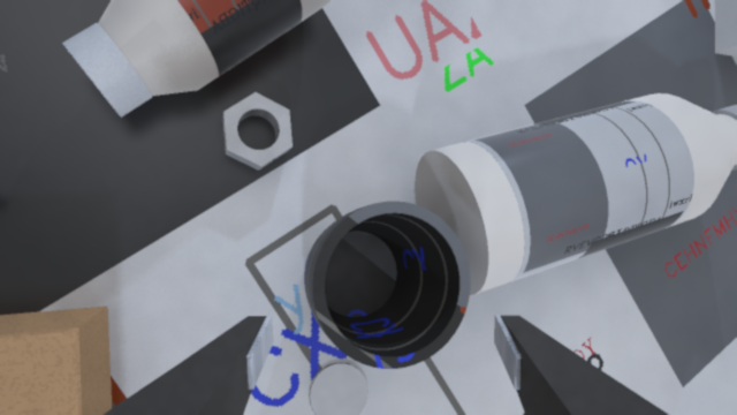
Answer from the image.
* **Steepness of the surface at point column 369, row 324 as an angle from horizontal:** 80°
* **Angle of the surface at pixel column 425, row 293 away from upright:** 7°
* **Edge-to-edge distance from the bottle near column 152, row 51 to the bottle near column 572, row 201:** 7 cm
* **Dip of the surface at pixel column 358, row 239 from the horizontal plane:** 0°
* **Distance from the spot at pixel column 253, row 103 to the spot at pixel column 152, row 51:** 4 cm
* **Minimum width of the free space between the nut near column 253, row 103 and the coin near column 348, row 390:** 9 cm
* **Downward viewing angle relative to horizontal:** 73°
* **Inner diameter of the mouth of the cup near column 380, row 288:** 5 cm
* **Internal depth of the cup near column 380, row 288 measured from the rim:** 5 cm
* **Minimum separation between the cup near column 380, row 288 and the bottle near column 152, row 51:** 7 cm
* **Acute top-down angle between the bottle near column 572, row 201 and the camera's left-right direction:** 16°
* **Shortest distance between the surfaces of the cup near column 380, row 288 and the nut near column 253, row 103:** 3 cm
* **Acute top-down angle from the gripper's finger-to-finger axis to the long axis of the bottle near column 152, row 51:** 38°
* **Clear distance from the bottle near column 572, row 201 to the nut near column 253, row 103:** 5 cm
